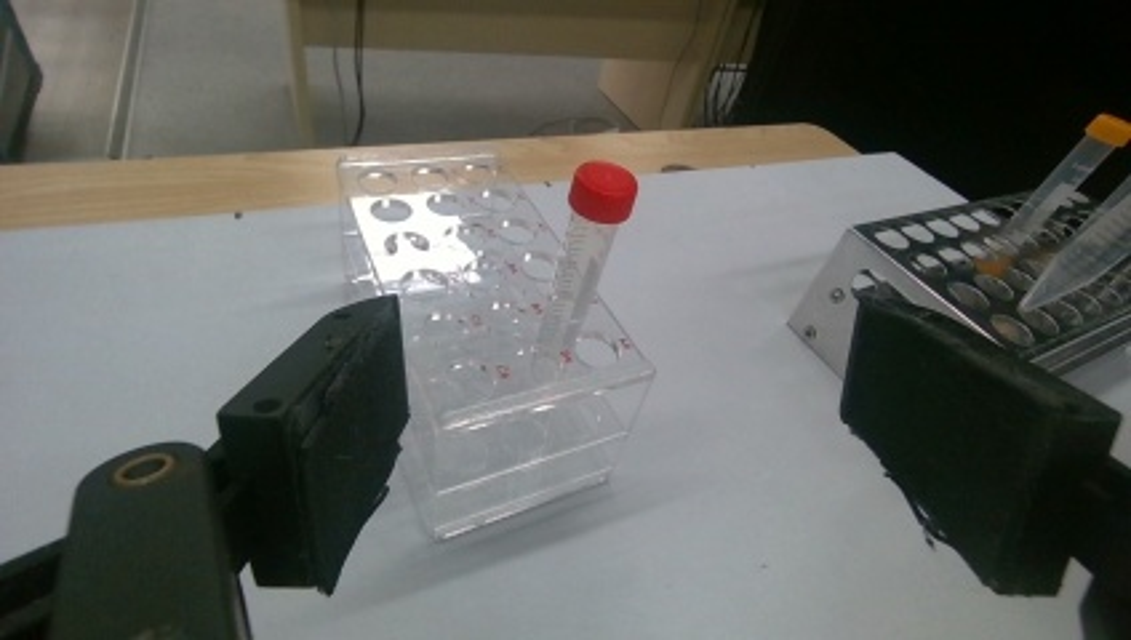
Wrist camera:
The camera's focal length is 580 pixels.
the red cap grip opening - 1.9 centimeters
